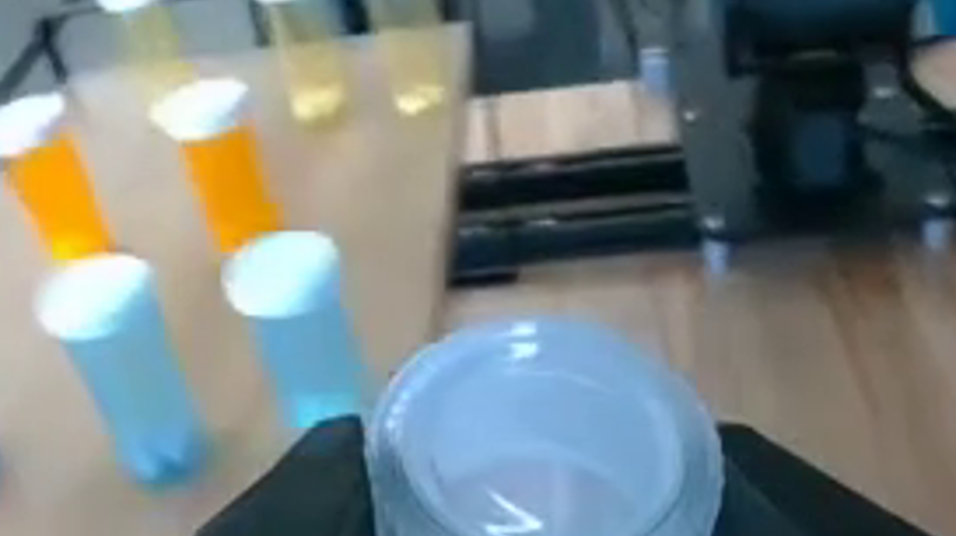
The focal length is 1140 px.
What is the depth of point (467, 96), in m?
0.461
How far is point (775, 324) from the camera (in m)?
0.531
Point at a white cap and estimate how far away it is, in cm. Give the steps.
Location: (278, 278)
Endpoints: (222, 275), (337, 275)
Span in pixels = 337 - 222 = 115 px
Actual span ≈ 2.8 cm
Depth = focal length · actual span / span in pixels = 1140 · 2.8 / 115 = 27.8 cm
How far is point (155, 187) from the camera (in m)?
0.436
